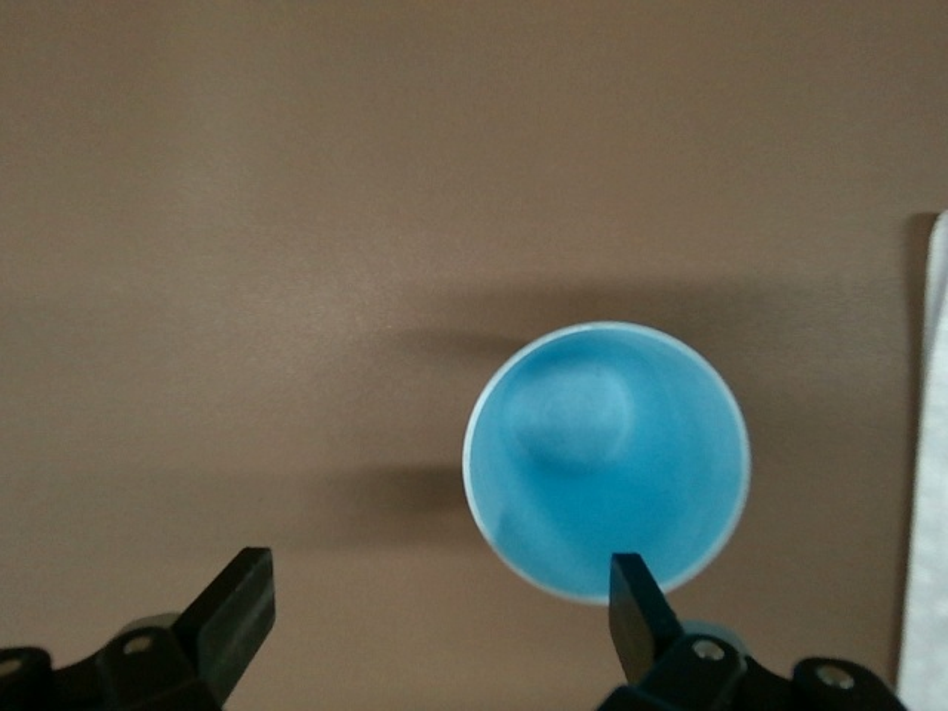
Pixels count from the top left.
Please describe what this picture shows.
A blue cup with a pale rim stands on a plain brown surface, with two black gripper fingers at the bottom of the view and part of a whitish object at the right edge.
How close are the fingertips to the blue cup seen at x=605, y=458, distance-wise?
9.5 cm
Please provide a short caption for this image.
A blue cup on a brown surface, seen from above a robotic gripper.
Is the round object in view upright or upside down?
Upright, with its opening facing up
